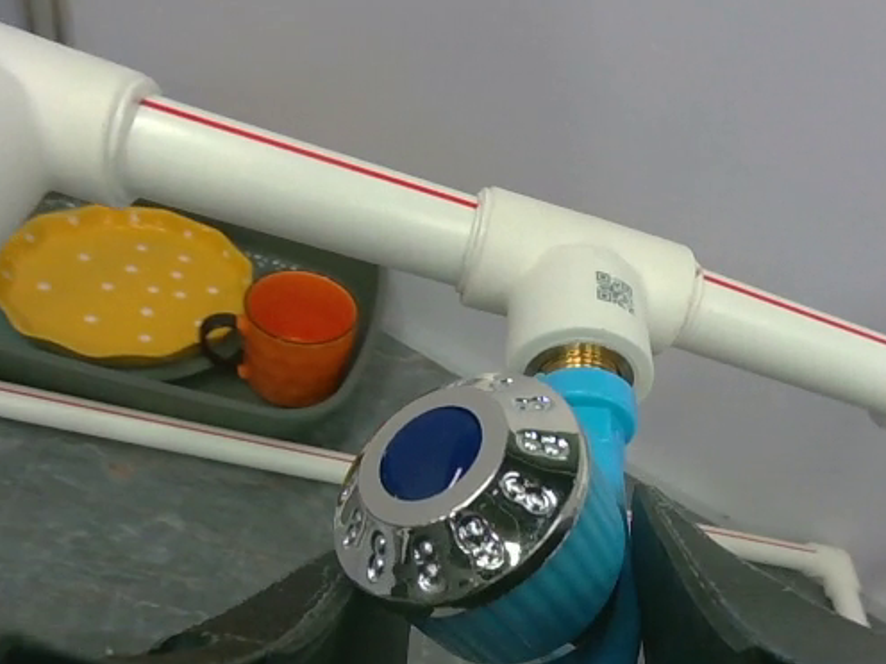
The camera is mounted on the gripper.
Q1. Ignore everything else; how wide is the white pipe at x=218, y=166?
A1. 2.3 centimetres

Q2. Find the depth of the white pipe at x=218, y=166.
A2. 16.2 centimetres

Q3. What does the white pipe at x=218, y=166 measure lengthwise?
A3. 8.1 centimetres

